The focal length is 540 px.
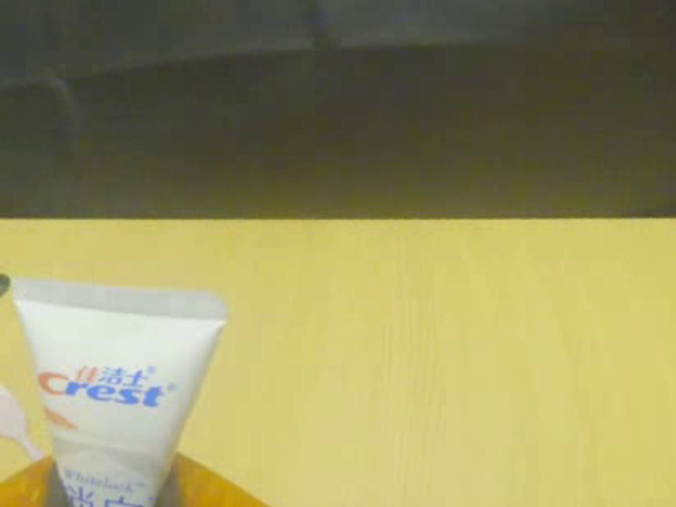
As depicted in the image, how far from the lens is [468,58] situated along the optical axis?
1.451ft

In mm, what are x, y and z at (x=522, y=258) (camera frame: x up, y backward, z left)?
(-6, -464, -173)

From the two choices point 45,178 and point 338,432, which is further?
point 45,178

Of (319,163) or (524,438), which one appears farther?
(319,163)

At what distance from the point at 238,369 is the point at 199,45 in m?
0.347

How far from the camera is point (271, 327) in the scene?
0.401m

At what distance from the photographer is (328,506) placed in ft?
0.902

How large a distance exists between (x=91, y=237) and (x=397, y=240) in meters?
0.314

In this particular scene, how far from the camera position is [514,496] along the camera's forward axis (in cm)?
27.5

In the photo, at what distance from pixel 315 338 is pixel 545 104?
12.37 inches

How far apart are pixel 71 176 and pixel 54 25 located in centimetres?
20.8

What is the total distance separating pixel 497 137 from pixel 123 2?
0.396m

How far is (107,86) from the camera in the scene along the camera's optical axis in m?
0.498

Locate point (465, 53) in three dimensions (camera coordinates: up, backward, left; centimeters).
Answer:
(19.2, -44.0, -13.0)

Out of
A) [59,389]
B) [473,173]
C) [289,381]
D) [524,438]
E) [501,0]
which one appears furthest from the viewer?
[473,173]

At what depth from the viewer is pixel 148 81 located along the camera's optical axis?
1.615 ft

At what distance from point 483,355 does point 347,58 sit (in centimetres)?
30.6

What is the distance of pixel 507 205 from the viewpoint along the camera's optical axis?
1.682 ft

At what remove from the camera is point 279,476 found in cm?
29.1

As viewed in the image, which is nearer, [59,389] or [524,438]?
[59,389]

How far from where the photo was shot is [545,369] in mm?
356

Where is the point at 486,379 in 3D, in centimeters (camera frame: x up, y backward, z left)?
(-9.5, -35.4, -11.1)

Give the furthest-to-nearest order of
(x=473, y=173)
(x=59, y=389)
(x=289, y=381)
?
1. (x=473, y=173)
2. (x=289, y=381)
3. (x=59, y=389)
